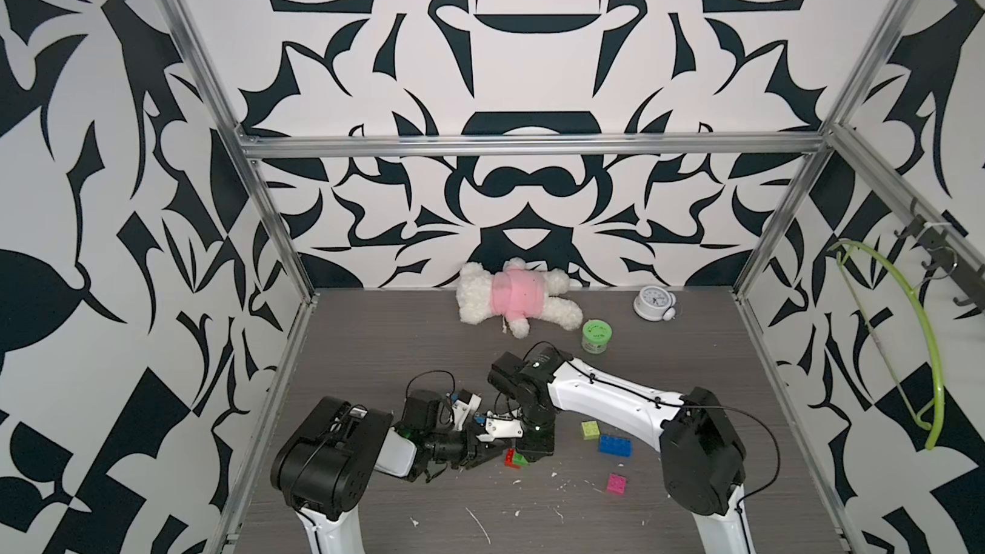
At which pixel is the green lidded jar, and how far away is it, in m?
(596, 333), 1.082 m
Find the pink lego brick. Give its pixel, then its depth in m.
(616, 485), 0.879 m
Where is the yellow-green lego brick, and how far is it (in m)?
(590, 432), 0.956 m
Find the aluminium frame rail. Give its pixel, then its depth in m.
(545, 140), 0.948 m
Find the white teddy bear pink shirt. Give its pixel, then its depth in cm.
(522, 295), 109.7 cm
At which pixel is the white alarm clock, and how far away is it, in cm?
(653, 302), 116.1 cm
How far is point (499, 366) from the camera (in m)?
0.75
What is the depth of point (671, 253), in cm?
118.9
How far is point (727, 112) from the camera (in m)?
0.92
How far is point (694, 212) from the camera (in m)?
1.10
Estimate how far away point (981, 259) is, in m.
0.64
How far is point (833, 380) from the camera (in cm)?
94.2
